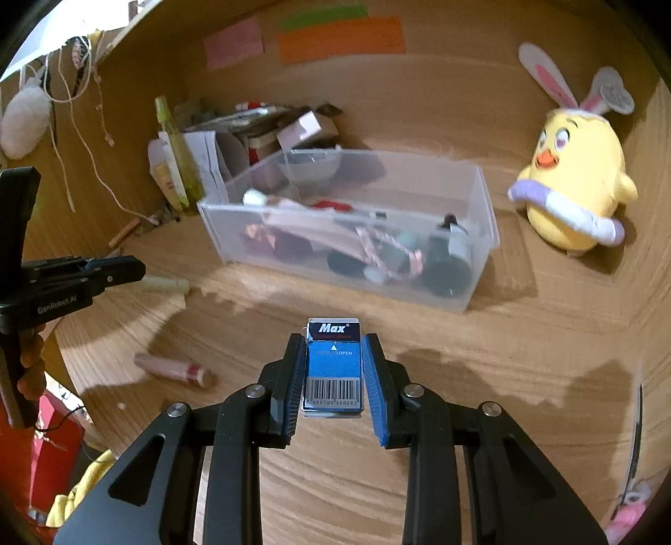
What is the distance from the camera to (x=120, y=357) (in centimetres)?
18.8

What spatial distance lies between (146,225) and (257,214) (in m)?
0.360

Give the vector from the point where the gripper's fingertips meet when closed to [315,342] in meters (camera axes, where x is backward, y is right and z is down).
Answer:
(0.006, -0.008, -0.005)

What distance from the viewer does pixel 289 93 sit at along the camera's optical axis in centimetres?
36.2

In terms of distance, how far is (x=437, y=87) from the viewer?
10.75 inches

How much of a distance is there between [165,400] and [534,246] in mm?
408

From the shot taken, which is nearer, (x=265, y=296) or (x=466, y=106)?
(x=265, y=296)

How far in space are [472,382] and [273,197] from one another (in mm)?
235

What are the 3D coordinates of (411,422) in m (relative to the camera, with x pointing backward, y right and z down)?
(-0.067, 0.024, 0.043)

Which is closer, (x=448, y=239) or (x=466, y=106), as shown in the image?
(x=448, y=239)

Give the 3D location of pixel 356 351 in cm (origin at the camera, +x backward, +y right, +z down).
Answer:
(-12.0, 1.2, 3.5)

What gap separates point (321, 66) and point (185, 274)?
1.219 ft

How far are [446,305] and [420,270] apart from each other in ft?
0.137

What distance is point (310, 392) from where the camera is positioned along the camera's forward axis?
107 mm

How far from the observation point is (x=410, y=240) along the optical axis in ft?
0.539

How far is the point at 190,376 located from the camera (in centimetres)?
15.9

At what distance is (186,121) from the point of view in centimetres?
37.9

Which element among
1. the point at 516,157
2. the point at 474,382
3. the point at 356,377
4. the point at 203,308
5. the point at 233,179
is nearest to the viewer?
the point at 356,377

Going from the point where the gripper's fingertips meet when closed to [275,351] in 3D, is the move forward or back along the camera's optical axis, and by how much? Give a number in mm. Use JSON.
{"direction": "forward", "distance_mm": 58}

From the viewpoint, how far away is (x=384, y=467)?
0.117m

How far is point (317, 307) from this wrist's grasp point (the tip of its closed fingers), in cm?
8.8

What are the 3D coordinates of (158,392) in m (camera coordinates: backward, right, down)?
(-0.162, -0.141, 0.093)

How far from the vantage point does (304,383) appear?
110mm

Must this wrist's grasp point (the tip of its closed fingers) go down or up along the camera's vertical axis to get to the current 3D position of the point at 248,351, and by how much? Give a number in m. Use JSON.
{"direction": "down", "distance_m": 0.021}

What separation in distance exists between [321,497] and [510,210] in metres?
0.397

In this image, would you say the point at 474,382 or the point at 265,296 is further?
the point at 265,296

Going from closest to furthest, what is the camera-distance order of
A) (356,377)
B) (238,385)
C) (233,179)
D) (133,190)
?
(356,377) → (238,385) → (233,179) → (133,190)
